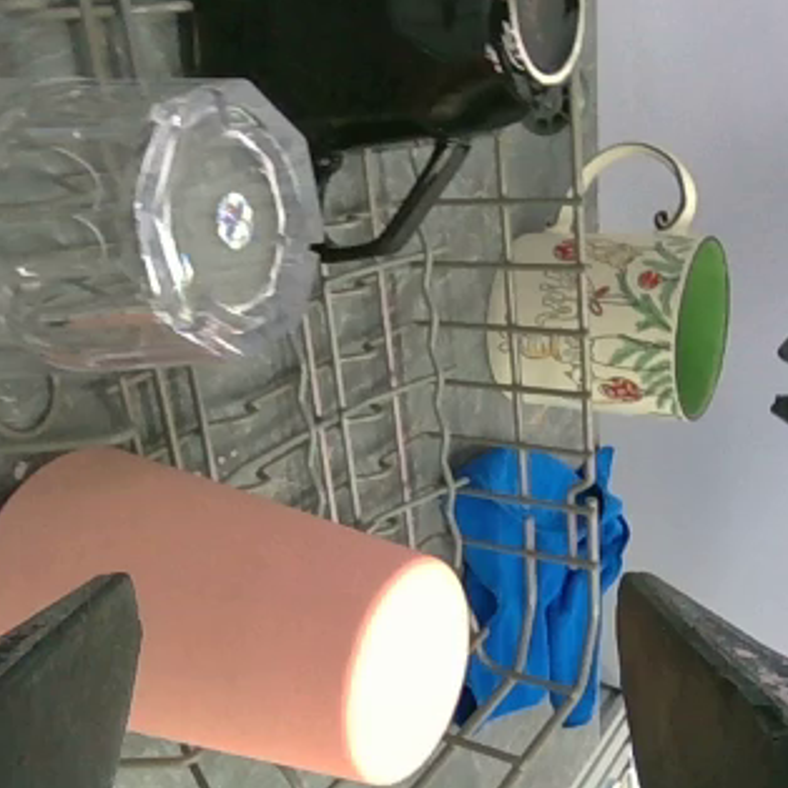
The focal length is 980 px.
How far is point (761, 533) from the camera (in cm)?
75.8
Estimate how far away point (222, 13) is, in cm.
32.9
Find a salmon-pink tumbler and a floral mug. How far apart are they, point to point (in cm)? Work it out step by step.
Salmon-pink tumbler: pixel (307, 641), depth ≈ 23.7 cm
Floral mug: pixel (653, 317), depth ≈ 50.8 cm
Difference across the image ≈ 19.5 cm
Depth difference = 50.8 − 23.7 = 27.1 cm
Total distance = √(difference across the image² + depth difference²) = √(19.5² + 27.1²) = 33.4 cm
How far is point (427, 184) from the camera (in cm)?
33.3
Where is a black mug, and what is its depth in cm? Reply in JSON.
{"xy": [412, 13], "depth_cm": 29.0}
